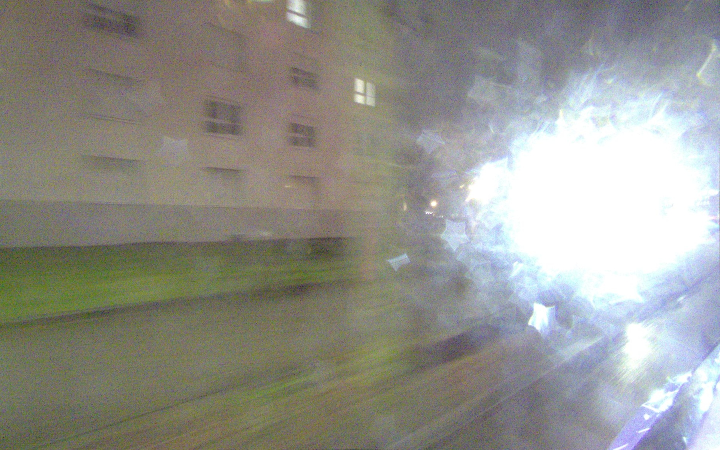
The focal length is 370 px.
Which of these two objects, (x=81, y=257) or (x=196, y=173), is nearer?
(x=81, y=257)

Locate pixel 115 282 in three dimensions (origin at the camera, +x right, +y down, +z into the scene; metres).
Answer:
(-4.02, 0.99, 6.24)

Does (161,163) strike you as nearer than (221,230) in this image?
Yes

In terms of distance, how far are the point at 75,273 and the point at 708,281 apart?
14.7m

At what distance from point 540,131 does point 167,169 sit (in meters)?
12.8

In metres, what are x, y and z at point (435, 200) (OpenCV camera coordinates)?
(11.77, -2.86, 54.58)

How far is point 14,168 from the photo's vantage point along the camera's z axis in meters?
10.9

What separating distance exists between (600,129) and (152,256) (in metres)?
39.7

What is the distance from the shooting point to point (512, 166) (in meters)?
59.8

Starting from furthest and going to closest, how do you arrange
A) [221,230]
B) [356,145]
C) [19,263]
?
[356,145] → [221,230] → [19,263]

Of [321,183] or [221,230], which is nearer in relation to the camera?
[221,230]

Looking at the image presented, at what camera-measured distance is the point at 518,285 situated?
7.86 meters

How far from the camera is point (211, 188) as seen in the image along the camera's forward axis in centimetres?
1471

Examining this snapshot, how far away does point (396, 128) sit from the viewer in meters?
3.16

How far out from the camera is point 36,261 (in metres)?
8.18

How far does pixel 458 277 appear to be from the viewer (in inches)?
336

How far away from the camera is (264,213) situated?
16039 millimetres

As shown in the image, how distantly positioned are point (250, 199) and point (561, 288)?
11984mm

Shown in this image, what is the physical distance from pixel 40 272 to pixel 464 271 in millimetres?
8951

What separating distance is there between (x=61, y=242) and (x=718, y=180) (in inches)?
1832

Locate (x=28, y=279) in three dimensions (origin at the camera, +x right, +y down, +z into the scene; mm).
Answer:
(-5540, 964, 6313)

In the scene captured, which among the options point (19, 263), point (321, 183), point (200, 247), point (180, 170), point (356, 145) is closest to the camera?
point (19, 263)

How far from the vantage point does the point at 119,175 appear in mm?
12698
